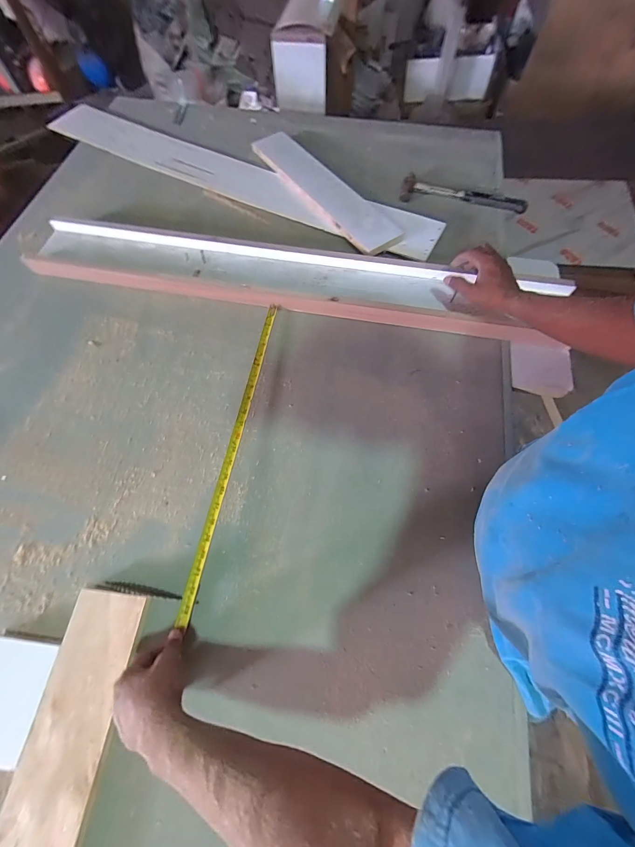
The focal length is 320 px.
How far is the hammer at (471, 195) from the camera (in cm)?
81.0
